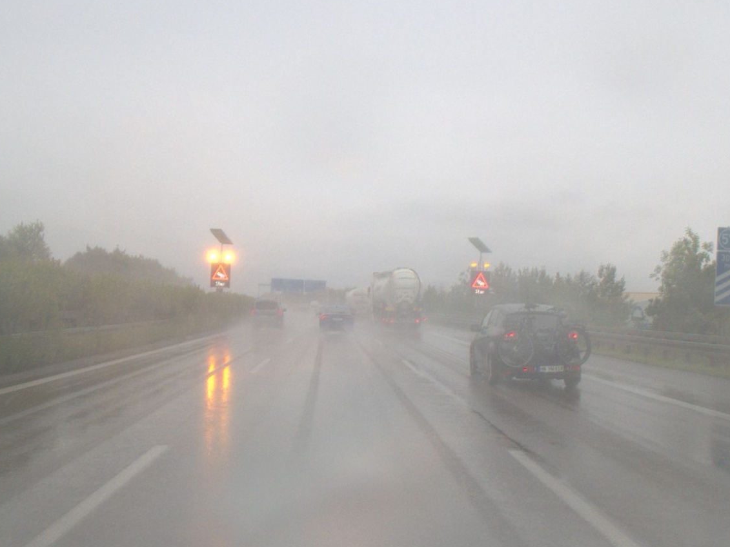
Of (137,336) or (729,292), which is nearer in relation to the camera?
(729,292)

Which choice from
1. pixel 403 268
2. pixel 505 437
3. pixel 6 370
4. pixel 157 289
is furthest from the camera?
pixel 403 268

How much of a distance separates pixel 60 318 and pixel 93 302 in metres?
4.54

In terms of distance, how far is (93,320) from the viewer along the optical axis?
28159 millimetres

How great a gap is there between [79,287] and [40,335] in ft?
21.3

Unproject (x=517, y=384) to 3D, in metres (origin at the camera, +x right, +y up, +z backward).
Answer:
(2.83, -1.96, -19.27)

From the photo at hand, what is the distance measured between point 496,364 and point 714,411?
13477mm

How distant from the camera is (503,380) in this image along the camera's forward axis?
62.8 ft

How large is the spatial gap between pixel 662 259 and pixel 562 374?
1316 cm

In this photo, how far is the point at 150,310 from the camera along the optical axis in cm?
3705

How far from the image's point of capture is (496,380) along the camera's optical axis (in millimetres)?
19169

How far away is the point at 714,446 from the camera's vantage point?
98.3 feet

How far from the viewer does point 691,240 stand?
30.4 m

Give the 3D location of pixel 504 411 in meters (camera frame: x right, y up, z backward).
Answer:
(2.53, -2.39, -18.84)

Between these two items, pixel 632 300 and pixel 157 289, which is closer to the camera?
pixel 632 300

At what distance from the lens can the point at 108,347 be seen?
2903 cm

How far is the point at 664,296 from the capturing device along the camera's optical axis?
100 ft

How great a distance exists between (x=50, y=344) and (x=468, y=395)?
33.1ft

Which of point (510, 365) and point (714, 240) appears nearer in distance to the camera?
point (510, 365)

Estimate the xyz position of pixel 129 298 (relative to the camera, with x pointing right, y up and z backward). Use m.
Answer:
(-7.22, -0.75, -31.92)

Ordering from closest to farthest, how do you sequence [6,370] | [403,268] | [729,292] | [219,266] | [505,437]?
[505,437] < [6,370] < [729,292] < [403,268] < [219,266]

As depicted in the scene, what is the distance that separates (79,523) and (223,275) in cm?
6988

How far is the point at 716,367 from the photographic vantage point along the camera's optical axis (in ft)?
98.7
